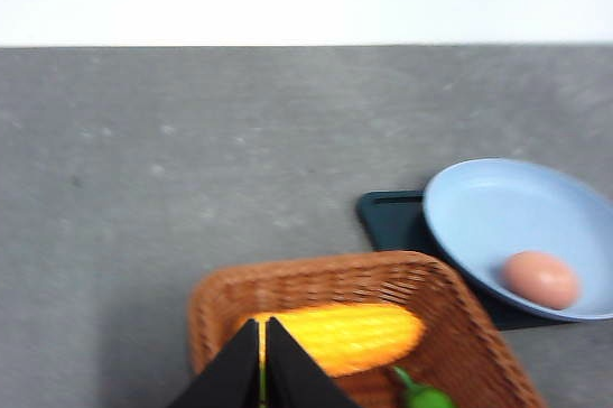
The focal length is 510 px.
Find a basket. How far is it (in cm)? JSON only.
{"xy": [462, 357], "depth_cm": 35.1}
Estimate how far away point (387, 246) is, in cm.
47.8
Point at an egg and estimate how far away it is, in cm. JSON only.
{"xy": [535, 275], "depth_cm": 41.9}
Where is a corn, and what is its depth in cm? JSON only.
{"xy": [350, 337], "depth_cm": 33.4}
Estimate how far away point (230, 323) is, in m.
0.353
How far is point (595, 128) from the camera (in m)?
0.712
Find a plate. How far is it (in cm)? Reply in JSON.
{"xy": [492, 209], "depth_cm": 53.9}
